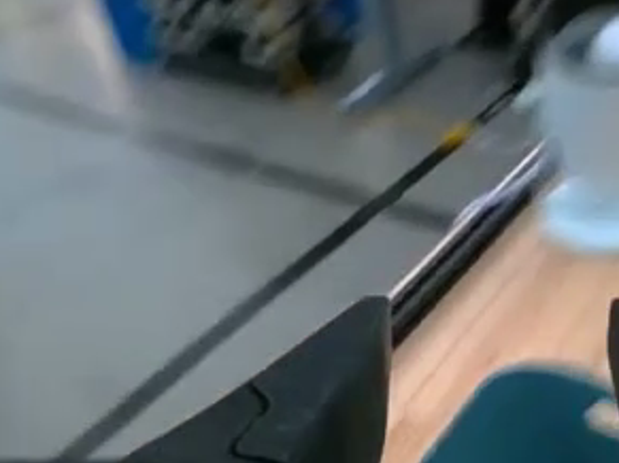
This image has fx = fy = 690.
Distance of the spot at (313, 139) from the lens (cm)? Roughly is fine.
267 cm

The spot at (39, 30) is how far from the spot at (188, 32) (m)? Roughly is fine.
1.58 m

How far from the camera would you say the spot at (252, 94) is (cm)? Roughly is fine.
314 cm

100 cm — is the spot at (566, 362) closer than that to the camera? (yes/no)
yes

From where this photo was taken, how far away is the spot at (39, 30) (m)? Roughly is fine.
4.47 m

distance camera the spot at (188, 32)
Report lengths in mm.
3322 mm

